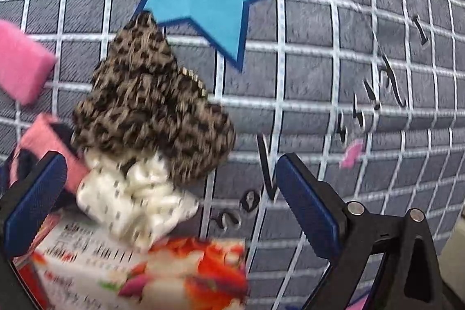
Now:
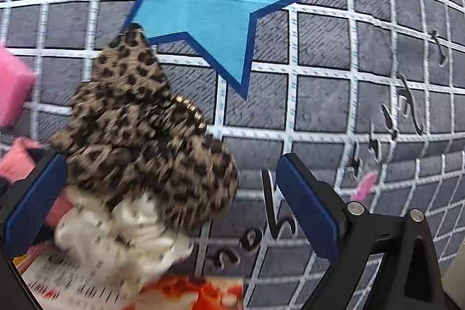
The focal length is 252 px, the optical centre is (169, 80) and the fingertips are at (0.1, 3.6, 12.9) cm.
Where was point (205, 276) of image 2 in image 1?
[210, 237]
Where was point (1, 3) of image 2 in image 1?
out of view
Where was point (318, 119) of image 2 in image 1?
[305, 89]
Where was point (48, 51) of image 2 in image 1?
[67, 36]
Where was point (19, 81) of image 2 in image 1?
[41, 63]
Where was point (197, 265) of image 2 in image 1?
[203, 226]
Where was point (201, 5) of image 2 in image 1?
out of view
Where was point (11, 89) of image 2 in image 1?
[34, 70]
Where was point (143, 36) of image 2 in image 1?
[153, 20]
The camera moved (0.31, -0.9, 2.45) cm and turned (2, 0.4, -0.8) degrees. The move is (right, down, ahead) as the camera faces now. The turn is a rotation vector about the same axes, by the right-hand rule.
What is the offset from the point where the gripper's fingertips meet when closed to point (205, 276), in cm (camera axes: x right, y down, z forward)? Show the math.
Same point in image 1: (210, 237)
Lens distortion: too large to triangulate
Estimated depth ≈ 13.7 cm
Right of the camera ≈ 2.5 cm
Down from the camera ≈ 13.8 cm
From the fingertips = (right, down, depth) - fingertips = (2.5, 13.8, 13.7) - (0.1, 3.6, 12.9) = (2.4, 10.2, 0.8) cm
Is that point where the fingertips would close? no
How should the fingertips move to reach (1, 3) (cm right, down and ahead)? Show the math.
Same point in image 1: out of view, so can't triangulate
Estimated depth ≈ 16.4 cm
Right of the camera ≈ -13.7 cm
Down from the camera ≈ -6.3 cm
From the fingertips = (right, down, depth) - fingertips = (-13.7, -6.3, 16.4) - (0.1, 3.6, 12.9) = (-13.8, -9.9, 3.5) cm
Is that point where the fingertips would close? no
